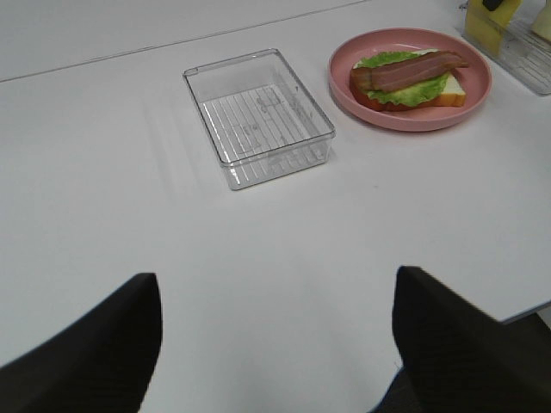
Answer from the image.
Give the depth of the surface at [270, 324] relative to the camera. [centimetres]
approximately 37.1 cm
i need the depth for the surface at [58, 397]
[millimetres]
approximately 66 mm
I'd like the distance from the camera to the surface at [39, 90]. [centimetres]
approximately 61.6 cm
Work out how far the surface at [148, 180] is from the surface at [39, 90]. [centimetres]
approximately 26.4 cm
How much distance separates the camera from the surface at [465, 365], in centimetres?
approximately 8.2 cm
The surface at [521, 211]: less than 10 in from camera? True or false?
false
